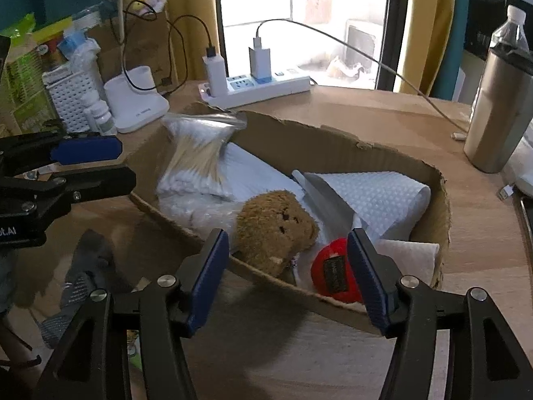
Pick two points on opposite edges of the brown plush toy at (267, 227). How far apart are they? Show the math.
Physical size: about 5.0 cm
Edges: (245, 203), (293, 256)
Size in the image = sqrt((293 - 245)^2 + (256 - 203)^2) = 72 px
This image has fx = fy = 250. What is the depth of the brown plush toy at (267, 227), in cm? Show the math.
Depth = focal length * physical size / size in the image = 250 * 5.0 / 72 = 17.4 cm
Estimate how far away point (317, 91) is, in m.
0.427
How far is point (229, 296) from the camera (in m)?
0.174
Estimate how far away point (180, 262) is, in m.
0.195
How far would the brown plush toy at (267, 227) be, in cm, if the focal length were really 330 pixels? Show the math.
Depth = focal length * physical size / size in the image = 330 * 5.0 / 72 = 22.9 cm
